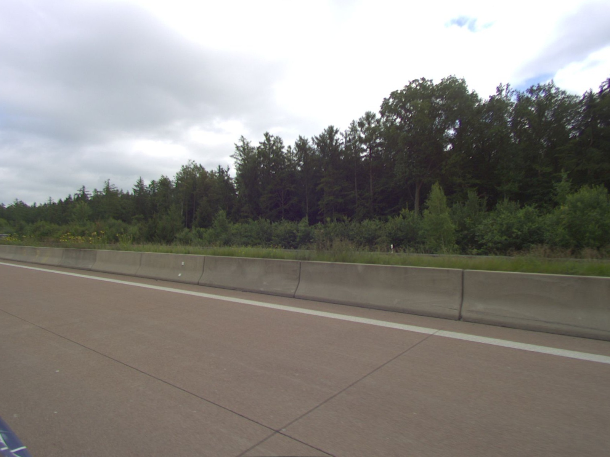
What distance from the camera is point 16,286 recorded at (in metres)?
10.8

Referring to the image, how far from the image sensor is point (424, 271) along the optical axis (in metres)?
6.90

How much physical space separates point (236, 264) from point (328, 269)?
2.84 m

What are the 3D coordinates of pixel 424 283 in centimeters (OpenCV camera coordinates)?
(212, 95, 690)

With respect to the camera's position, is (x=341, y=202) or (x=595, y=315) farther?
(x=341, y=202)

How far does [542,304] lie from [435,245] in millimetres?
35688

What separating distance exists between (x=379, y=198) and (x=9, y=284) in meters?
67.6

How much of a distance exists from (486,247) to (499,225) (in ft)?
29.8

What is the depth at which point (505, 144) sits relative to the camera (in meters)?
57.2

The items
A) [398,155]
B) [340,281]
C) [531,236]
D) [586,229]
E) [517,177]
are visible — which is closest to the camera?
[340,281]

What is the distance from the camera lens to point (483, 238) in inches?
1656

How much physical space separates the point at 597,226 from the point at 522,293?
1256 inches

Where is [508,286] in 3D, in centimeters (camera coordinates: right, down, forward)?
(317, 88, 606)

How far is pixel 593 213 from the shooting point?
111 ft

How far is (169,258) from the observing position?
1178 cm

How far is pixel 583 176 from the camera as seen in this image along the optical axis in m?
56.7

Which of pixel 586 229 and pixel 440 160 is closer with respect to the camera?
pixel 586 229

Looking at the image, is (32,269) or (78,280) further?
(32,269)

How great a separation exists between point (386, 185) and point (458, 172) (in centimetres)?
1616

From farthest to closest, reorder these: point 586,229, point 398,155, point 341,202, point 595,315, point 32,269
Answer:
point 341,202 → point 398,155 → point 586,229 → point 32,269 → point 595,315

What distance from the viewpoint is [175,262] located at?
11.6m

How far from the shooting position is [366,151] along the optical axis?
74.6 m

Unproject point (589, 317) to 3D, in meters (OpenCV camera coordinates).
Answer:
(3.89, 1.19, 5.39)
